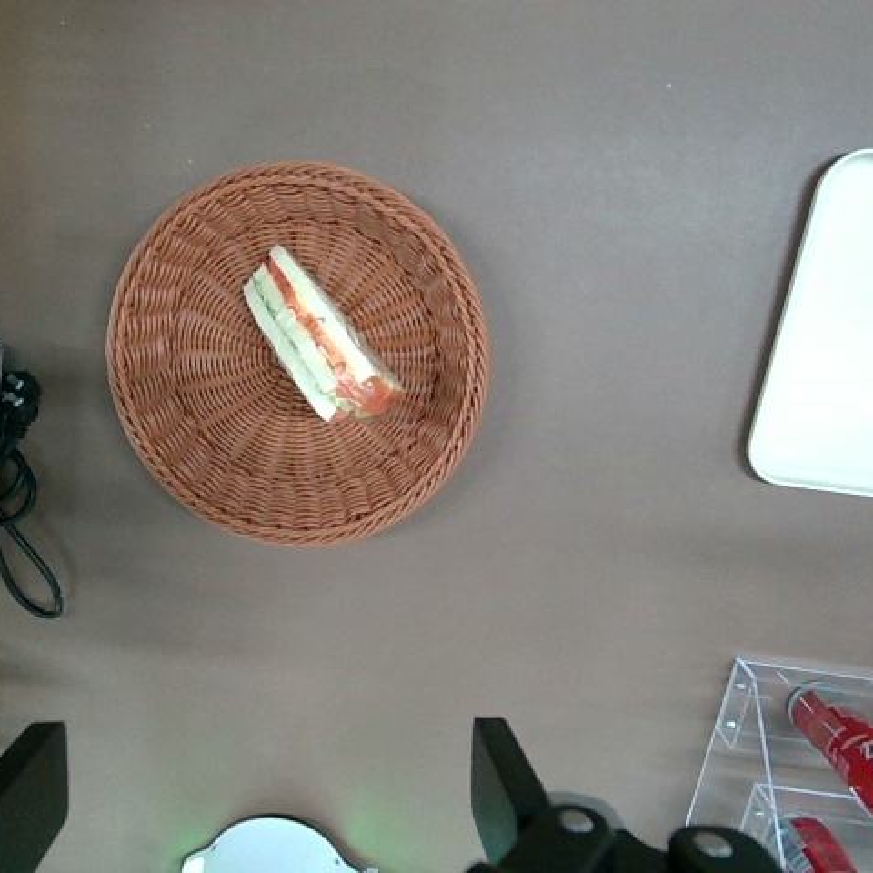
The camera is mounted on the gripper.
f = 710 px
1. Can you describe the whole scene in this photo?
A round woven basket holding a sandwich sits on a plain grey-brown surface, with a white tray to the right and a coiled black cable at the left edge. A clear rack with red cans is in the lower right corner. Black gripper parts and a rounded white object show along the bottom edge.
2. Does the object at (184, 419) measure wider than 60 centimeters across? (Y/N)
N
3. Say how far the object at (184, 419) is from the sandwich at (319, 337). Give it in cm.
17.0 centimeters
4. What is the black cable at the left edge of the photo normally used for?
It is normally used to carry electrical power to a device.
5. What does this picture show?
It shows a top-down view of a sandwich in a round wicker basket on a grey-brown surface, with a white tray, a black cable and red cans in a clear rack around it.
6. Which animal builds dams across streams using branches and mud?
The beaver
